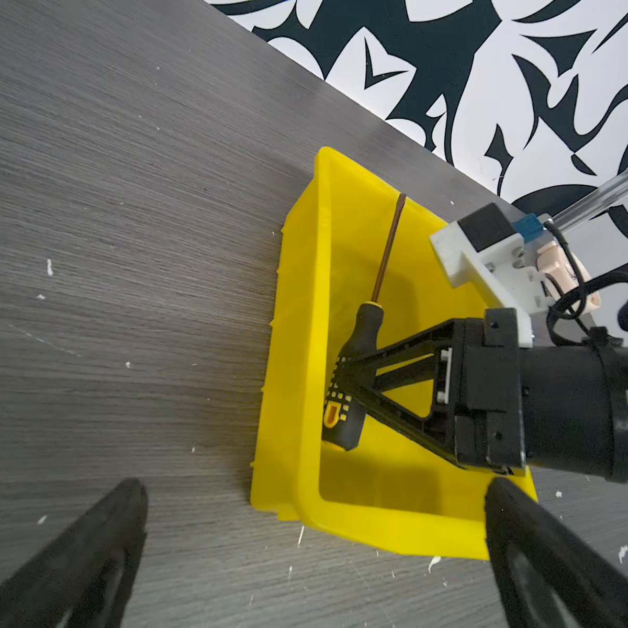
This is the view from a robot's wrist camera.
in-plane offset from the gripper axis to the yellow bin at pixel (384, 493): right by 58 millimetres, down by 139 millimetres
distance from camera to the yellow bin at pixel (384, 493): 252 millimetres
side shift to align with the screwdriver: right by 24 millimetres
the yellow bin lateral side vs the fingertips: right
